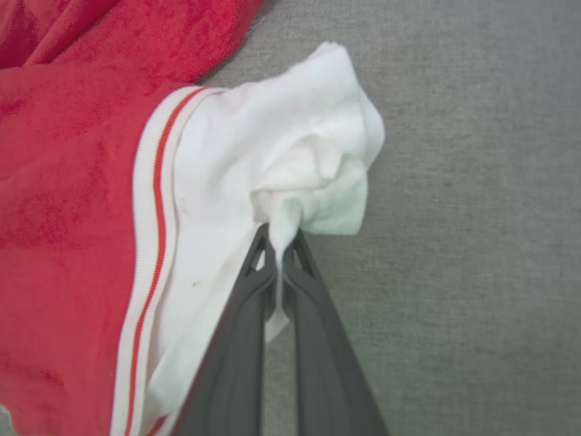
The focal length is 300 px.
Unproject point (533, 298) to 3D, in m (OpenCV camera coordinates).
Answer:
(0.103, 0.034, 0.127)

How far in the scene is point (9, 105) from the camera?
13.9cm

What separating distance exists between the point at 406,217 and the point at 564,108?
0.094 m

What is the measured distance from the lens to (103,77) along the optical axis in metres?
0.143

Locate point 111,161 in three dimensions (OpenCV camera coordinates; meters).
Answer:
(-0.082, -0.026, 0.130)

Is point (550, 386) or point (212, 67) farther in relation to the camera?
point (212, 67)

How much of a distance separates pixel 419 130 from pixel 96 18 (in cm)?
18.3

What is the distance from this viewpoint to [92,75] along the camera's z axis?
0.143m

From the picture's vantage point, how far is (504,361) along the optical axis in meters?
0.124

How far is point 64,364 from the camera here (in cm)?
12.8

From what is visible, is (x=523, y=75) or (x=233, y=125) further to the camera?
(x=523, y=75)

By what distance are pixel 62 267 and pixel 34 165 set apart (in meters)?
0.051

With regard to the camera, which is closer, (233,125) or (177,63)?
(233,125)

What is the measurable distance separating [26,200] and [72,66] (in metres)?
0.073

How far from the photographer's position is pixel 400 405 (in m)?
0.126

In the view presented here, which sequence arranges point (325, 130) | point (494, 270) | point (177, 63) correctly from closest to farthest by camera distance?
point (325, 130), point (494, 270), point (177, 63)

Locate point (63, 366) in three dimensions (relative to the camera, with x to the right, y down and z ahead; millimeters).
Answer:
(-105, 69, 128)

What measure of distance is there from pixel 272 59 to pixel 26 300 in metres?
0.172

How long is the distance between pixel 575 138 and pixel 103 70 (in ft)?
0.762

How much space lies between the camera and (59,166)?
13.2 centimetres

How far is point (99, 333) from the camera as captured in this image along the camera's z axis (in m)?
0.127

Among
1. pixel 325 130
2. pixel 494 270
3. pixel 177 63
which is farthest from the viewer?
pixel 177 63

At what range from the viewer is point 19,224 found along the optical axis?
0.133m
